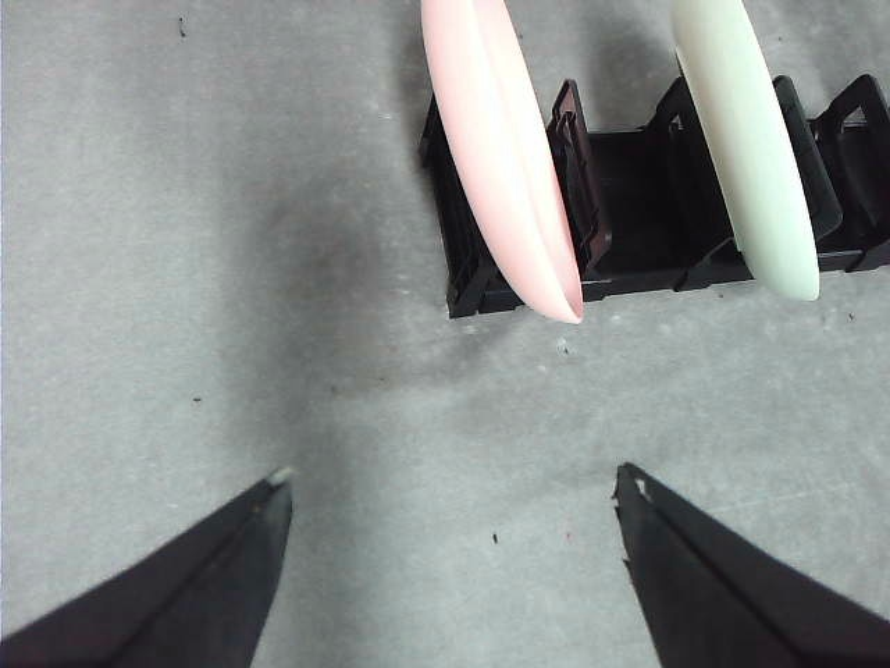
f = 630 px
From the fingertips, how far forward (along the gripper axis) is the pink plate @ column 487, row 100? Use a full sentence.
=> The approach-axis offset between the TCP and the pink plate @ column 487, row 100 is 6.1in.
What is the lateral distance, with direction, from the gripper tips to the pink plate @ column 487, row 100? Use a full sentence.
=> Measured sideways from the fingers, the position of the pink plate @ column 487, row 100 is 0.4in right.
